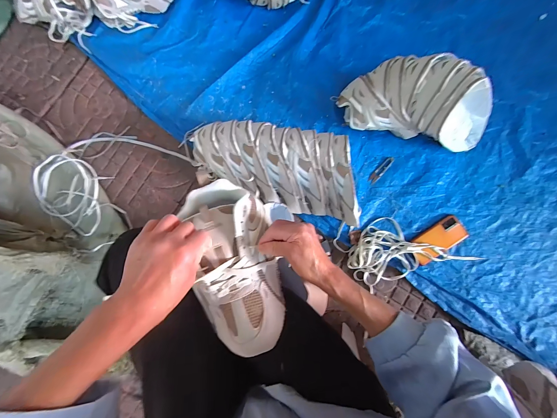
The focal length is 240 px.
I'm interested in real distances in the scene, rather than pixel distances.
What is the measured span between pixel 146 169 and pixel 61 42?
1.721 feet

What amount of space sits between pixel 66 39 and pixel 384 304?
1171mm

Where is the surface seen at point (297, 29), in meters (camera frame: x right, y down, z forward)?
(0.061, -0.581, 0.782)

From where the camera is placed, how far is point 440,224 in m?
0.686

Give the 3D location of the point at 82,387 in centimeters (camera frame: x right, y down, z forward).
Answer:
(-15.3, 14.0, 18.9)

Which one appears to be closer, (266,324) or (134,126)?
(266,324)

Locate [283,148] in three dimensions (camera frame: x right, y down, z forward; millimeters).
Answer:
(12, -145, 580)

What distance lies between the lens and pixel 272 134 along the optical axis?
1.915 feet

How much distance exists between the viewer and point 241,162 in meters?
0.603

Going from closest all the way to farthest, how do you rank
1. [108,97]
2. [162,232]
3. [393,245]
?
[162,232] < [393,245] < [108,97]

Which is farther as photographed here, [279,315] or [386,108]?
[386,108]

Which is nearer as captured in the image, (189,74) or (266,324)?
(266,324)

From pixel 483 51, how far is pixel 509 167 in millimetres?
378

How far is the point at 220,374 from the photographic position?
0.333m

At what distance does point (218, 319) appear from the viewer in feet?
1.107

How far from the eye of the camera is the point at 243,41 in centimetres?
78.4

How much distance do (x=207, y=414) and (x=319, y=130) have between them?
69.6cm

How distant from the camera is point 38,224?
2.152ft

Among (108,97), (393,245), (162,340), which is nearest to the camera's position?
(162,340)

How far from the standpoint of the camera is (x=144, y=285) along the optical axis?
22.3 cm

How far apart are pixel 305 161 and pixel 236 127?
7.62 inches

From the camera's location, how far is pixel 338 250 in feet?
2.279

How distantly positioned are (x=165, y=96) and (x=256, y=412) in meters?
0.833
